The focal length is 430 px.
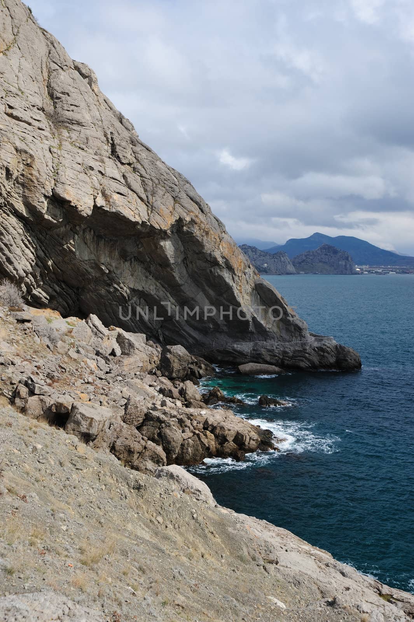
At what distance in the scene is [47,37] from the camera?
4784 centimetres

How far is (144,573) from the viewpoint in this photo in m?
12.8

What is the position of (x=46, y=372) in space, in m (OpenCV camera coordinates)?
(-11.39, 4.36, 30.45)

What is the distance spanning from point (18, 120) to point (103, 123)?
34.7 feet

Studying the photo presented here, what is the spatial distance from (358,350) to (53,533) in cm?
6185

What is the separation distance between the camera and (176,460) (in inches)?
1209

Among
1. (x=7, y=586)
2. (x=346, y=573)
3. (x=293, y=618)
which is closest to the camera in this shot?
(x=7, y=586)

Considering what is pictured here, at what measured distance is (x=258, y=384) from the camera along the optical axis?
52219 mm

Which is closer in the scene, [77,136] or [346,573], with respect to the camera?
[346,573]

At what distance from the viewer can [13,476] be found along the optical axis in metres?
14.7

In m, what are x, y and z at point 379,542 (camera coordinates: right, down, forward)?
(9.35, 12.54, 23.31)

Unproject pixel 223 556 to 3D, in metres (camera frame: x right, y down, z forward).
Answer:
(0.63, 9.42, 16.52)

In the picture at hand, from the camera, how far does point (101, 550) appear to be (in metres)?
12.7

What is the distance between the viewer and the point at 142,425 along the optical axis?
3088 centimetres

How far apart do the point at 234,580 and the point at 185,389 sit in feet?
86.8

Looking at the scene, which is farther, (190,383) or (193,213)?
(193,213)

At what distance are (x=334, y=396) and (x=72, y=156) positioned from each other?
122ft

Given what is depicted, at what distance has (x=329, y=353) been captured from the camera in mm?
59125

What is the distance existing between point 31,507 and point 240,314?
4643cm

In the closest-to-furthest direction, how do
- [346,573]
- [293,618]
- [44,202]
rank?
[293,618] < [346,573] < [44,202]

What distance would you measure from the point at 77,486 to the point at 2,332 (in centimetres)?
1979

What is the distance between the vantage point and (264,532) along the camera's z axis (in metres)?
20.0

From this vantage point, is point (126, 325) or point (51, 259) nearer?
point (51, 259)
